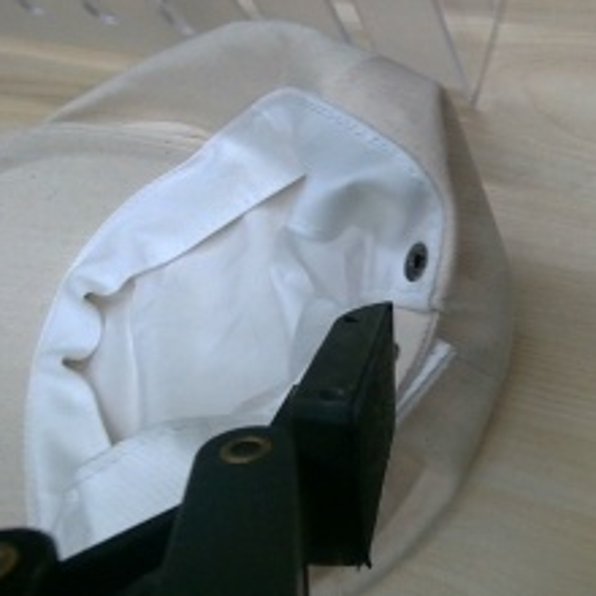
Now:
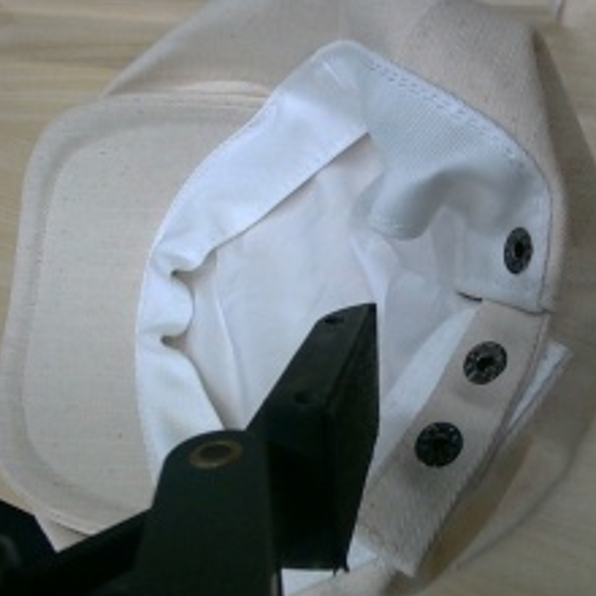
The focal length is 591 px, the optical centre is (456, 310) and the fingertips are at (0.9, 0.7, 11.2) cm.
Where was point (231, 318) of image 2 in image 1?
[141, 345]
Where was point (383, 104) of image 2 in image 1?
[311, 132]
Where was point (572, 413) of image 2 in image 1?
[463, 434]
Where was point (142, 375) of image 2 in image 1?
[34, 398]
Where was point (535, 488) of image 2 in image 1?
[424, 514]
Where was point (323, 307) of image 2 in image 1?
[237, 337]
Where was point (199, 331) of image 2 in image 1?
[104, 357]
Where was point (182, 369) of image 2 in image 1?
[80, 394]
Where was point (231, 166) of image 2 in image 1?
[163, 199]
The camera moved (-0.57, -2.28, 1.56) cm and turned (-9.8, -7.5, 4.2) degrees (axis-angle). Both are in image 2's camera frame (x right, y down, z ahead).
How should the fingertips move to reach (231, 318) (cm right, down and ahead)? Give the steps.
Match in image 1: (141, 345)
Lens distortion: small
With the camera's turn undone = (141, 345) rotated by (9.8, 7.5, -4.2) degrees = (234, 263)
Shift in y = 263 − 318 = -55 px
Pixels from centre = 263 − 310 = -47 px
Depth = (focal length × move down − pixels from centre × move ahead) ÷ shift = (591 × (-2.28) − (-47) × 1.56) ÷ (-55) = (-1347.48 − (-73.32)) ÷ (-55) = -1274.16 ÷ (-55) = 23.2 cm
Right of the camera = (x − centre x) × depth ÷ focal length = (231 − 456) × 23.2 ÷ 591 = -8.8 cm
Down from the camera = (y − centre y) × depth ÷ focal length = (318 − 310) × 23.2 ÷ 591 = 0.3 cm
Offset = (right, down, depth) − fingertips = (-8.8, 0.3, 23.2) − (0.9, 0.7, 11.2) = (-9.7, -0.4, 12.0) cm
Between the fingers? no
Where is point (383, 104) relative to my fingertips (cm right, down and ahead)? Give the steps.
Match in image 1: (311, 132)
Lens distortion: small
With the camera's turn undone = (311, 132) rotated by (9.8, 7.5, -4.2) degrees = (367, 30)
Shift in y = 30 − 104 = -74 px
Pixels from centre = 30 − 310 = -280 px
Depth = (focal length × move down − pixels from centre × move ahead) ÷ shift = (591 × (-2.28) − (-280) × 1.56) ÷ (-74) = (-1347.48 − (-436.8)) ÷ (-74) = -910.68 ÷ (-74) = 12.3 cm
Right of the camera = (x − centre x) × depth ÷ focal length = (383 − 456) × 12.3 ÷ 591 = -1.5 cm
Down from the camera = (y − centre y) × depth ÷ focal length = (104 − 310) × 12.3 ÷ 591 = -4.3 cm
Offset = (right, down, depth) − fingertips = (-1.5, -4.3, 12.3) − (0.9, 0.7, 11.2) = (-2.4, -5.0, 1.1) cm
Between the fingers? no
